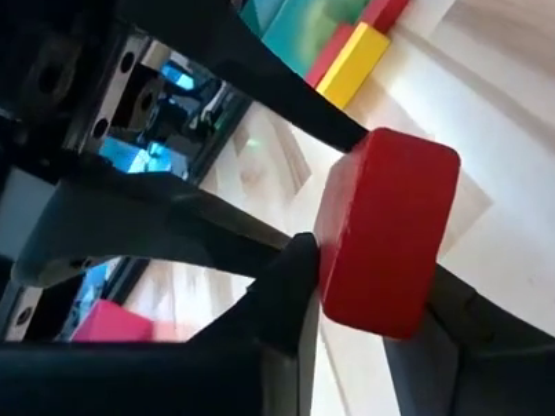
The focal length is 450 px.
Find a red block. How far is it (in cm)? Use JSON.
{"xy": [390, 190], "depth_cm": 7.4}
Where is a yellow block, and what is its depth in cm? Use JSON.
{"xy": [365, 47], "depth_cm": 34.6}
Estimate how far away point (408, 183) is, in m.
0.07
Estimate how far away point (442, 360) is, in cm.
6.2
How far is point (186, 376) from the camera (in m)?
0.04
